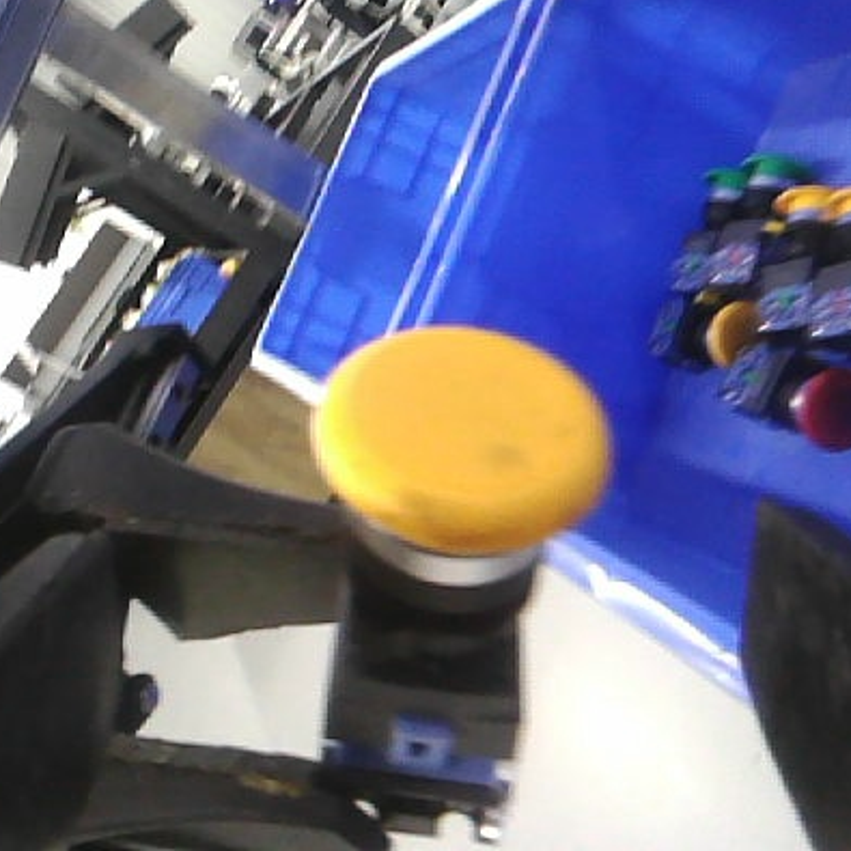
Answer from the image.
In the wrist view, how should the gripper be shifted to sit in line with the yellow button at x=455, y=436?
0.3 centimetres right, 1.2 centimetres up

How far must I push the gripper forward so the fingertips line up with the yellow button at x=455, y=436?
about 1.4 centimetres

